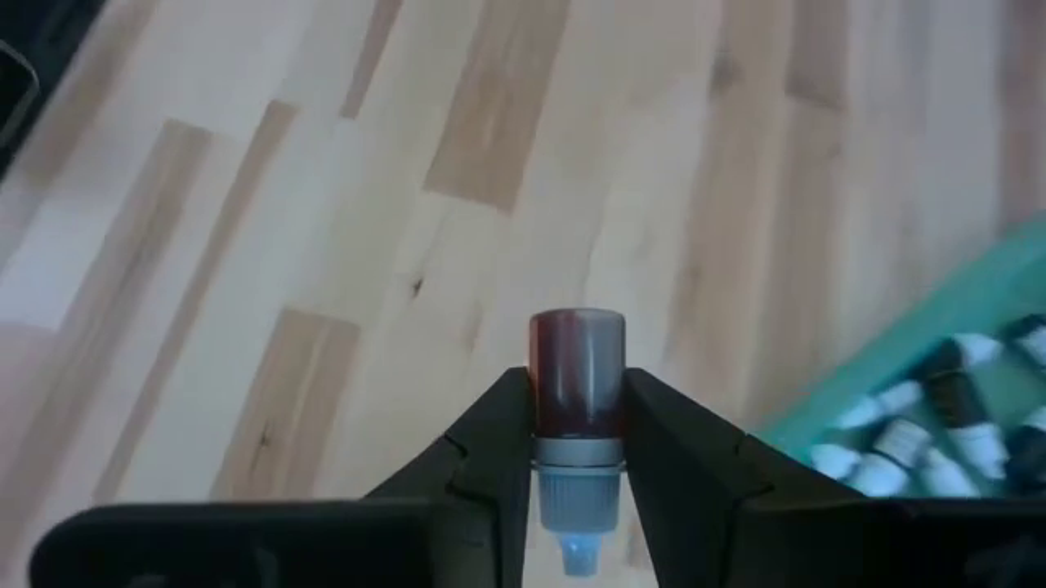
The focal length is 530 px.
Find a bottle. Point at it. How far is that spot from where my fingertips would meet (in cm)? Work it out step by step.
Where the fingertips would meet: pixel (575, 387), depth ≈ 10.9 cm
Bottle: pixel (902, 443), depth ≈ 23.8 cm
Forward = object depth - fingertip depth = 23.8 - 10.9 = 12.9 cm
Right of the fingertips ≈ 16.1 cm
Down from the fingertips ≈ 4.8 cm
Distance = √(forward² + right² + down²) = √(12.9² + 16.1² + 4.8²) = 21.2 cm
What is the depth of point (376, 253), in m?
0.26
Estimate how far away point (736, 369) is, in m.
0.26
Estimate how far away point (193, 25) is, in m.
0.28
